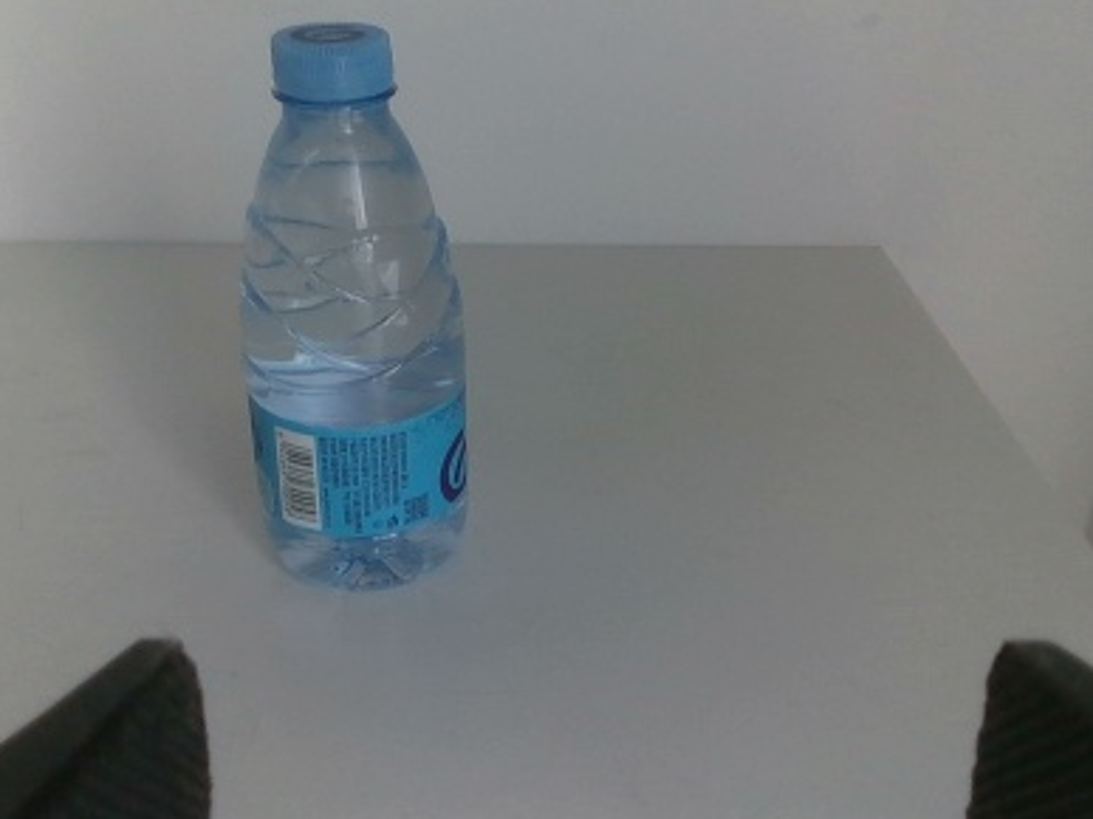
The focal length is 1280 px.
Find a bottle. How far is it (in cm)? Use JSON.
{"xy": [351, 297], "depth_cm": 35.3}
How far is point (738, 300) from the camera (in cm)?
61.9
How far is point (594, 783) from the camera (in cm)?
34.4
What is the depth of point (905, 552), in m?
0.441
